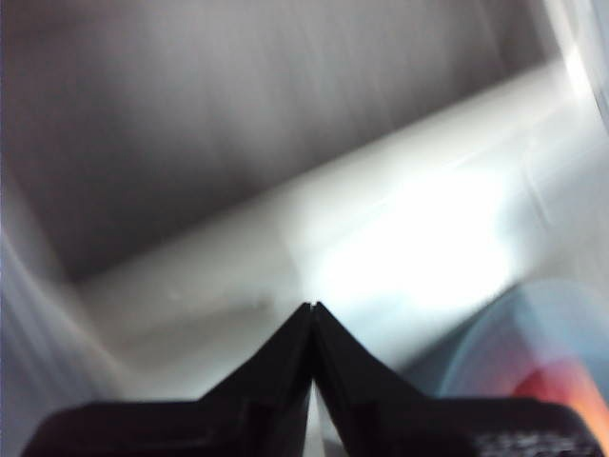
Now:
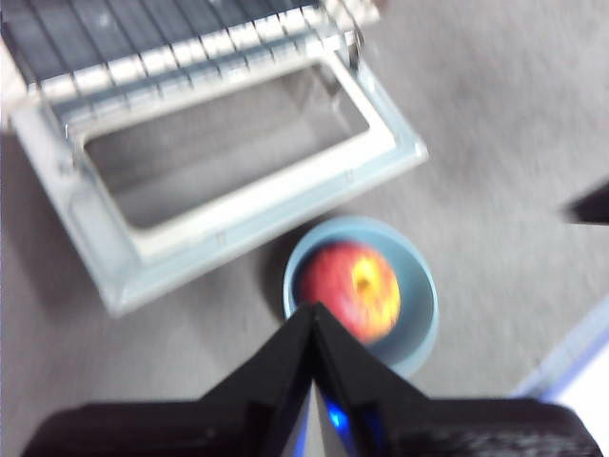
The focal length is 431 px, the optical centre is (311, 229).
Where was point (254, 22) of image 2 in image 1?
out of view
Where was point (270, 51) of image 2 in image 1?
out of view
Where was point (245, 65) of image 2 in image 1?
out of view
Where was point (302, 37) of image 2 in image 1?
out of view
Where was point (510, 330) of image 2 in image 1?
out of view
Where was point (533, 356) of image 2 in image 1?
out of view
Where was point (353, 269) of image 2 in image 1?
out of view
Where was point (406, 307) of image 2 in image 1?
out of view
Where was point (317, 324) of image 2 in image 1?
on the gripper
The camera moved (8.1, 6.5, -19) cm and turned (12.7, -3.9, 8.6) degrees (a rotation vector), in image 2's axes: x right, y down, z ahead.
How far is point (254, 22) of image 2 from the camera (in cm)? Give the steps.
Same point in image 1: out of view, so can't triangulate
Estimated depth ≈ 36.0 cm
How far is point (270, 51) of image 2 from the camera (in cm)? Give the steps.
Same point in image 1: out of view, so can't triangulate
Estimated depth ≈ 38.0 cm
